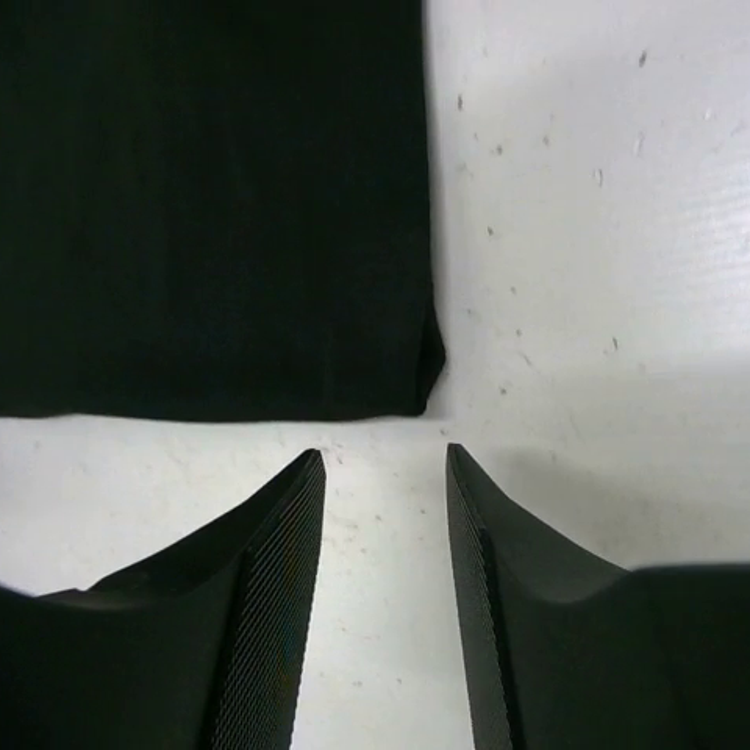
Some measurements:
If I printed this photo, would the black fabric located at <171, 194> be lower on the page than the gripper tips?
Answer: No.
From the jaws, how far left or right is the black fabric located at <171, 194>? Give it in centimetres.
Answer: Close to 9.4 cm left.
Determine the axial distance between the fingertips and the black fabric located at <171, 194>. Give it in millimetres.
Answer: That'd be 148 mm.
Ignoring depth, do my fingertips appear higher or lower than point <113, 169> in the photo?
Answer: The fingertips are lower in the photo.
